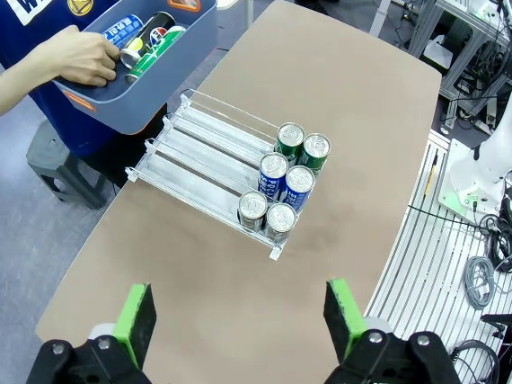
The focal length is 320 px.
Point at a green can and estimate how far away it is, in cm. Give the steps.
Location: (317, 144)
Endpoints: (302, 148), (326, 158)
Size in pixels = √((326 - 302)² + (158 - 148)²) = 26 px
Actual size ≈ 4.8 cm
Depth = focal length · actual size / size in pixels = 320 · 4.8 / 26 = 59.1 cm
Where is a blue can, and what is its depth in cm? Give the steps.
Location: (299, 179)
Endpoints: (285, 181), (309, 192)
Size in pixels = √((309 - 285)² + (192 - 181)²) = 26 px
Actual size ≈ 4.5 cm
Depth = focal length · actual size / size in pixels = 320 · 4.5 / 26 = 55.4 cm
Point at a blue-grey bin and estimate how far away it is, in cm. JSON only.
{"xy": [126, 107], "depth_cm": 45.5}
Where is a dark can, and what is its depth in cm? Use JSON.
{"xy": [162, 22], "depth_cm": 52.7}
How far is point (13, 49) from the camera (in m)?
0.463
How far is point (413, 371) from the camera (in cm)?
8.4
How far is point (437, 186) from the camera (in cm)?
85.2
